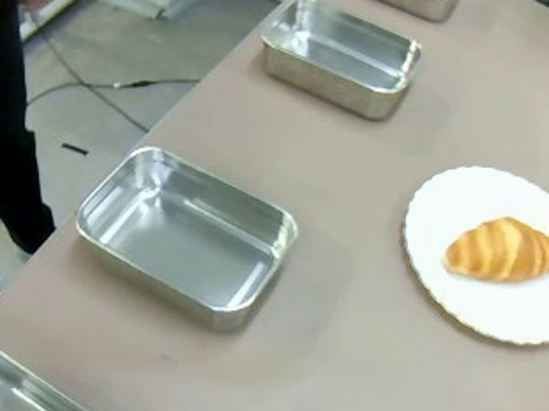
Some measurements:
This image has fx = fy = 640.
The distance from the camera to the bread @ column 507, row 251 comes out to 24 in.
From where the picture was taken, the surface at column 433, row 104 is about 32 in away.
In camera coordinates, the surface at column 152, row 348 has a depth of 22 in.
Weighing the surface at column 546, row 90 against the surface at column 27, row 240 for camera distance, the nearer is the surface at column 546, row 90.
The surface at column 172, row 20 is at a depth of 90 in.
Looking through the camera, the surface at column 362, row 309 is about 24 in away.
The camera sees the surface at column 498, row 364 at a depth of 23 in.
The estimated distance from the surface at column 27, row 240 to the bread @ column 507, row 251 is 49 in.
